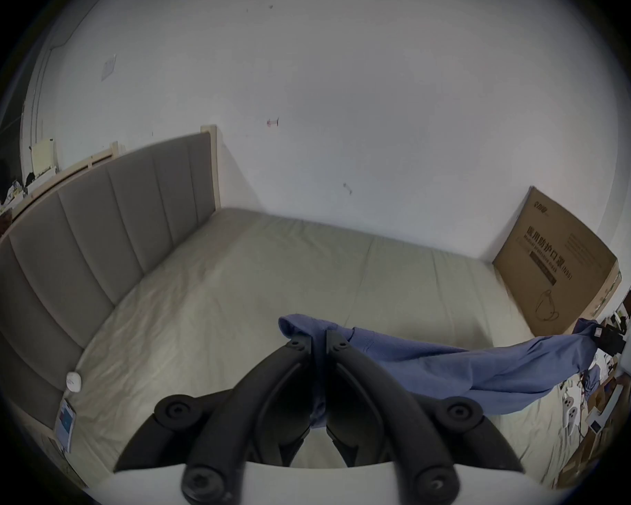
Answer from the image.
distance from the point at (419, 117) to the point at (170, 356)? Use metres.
1.020
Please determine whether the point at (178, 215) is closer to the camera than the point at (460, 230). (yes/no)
yes
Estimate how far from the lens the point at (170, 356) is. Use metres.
0.302
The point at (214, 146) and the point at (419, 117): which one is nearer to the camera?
point at (419, 117)
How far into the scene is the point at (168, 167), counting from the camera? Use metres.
0.473
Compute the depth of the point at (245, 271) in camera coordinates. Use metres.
0.548
